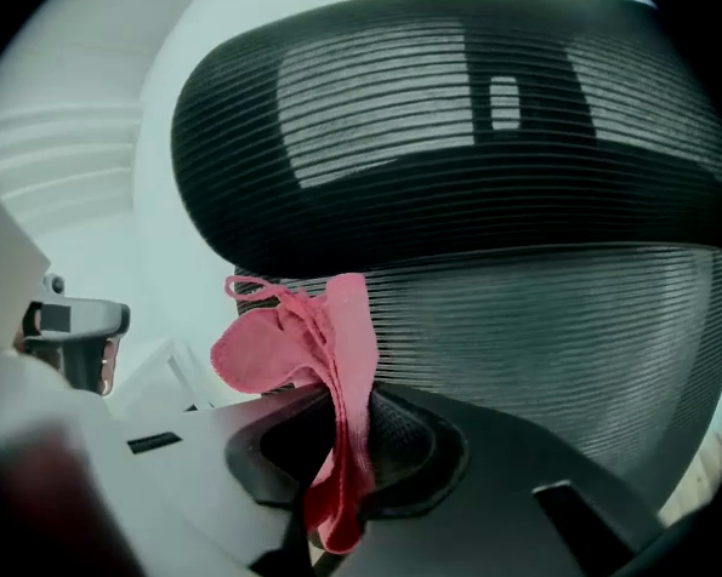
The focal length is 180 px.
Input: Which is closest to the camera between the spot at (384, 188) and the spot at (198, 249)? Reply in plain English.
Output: The spot at (384, 188) is closer to the camera.
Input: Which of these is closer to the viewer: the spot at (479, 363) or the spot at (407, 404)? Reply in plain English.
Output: The spot at (407, 404) is closer to the camera.
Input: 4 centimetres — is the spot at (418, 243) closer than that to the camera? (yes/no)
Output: No.
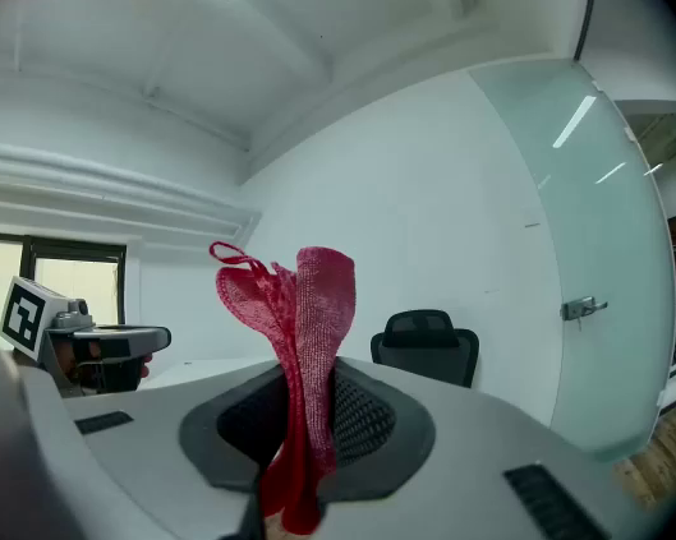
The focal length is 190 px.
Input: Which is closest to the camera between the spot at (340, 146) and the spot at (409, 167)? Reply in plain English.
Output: The spot at (409, 167) is closer to the camera.
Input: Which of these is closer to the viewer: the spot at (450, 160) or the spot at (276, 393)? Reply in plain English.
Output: The spot at (276, 393) is closer to the camera.
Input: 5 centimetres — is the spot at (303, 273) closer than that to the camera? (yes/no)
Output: No.
